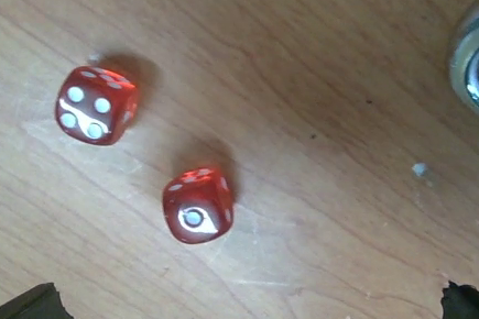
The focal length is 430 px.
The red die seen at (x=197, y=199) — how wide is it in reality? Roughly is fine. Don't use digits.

two centimetres

